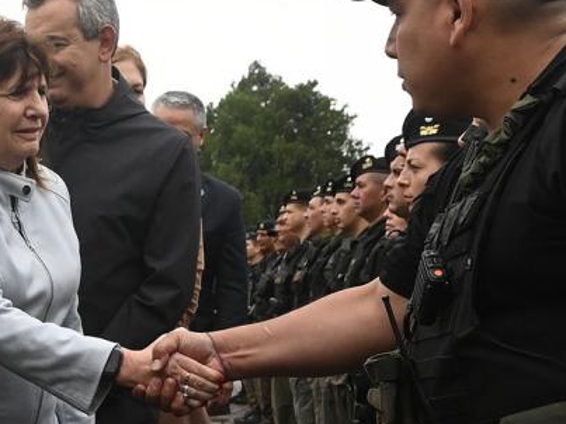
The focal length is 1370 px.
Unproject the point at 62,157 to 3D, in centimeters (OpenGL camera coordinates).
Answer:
(-73, 18, -449)

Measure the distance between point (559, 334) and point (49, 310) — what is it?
1.52 metres

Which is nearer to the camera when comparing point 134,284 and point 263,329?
point 263,329

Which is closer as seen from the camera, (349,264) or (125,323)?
(125,323)

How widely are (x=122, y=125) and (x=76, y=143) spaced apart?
0.54 feet

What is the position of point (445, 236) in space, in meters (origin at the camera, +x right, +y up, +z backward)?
(0.33, -0.05, -2.78)

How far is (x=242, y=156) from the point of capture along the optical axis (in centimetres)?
7707

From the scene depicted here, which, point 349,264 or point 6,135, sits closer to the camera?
point 6,135

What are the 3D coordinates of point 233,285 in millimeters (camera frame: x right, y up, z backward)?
(-252, -378, -7022)

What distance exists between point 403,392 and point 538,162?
0.68 m

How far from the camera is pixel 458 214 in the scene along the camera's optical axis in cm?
276

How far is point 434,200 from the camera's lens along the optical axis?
3256mm

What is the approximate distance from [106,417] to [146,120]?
101cm

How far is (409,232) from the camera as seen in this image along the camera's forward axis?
3360 millimetres

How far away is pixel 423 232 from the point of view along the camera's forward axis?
3.30 metres

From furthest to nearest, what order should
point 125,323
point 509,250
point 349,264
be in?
point 349,264 → point 125,323 → point 509,250

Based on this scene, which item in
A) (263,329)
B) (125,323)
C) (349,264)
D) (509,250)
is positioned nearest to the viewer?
(509,250)

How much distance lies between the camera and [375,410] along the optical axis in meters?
3.55

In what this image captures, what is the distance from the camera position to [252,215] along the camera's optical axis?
7680 cm

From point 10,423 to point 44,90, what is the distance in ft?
3.07

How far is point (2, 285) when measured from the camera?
3514 mm

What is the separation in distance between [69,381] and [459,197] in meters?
1.18

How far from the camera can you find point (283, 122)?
7851 centimetres
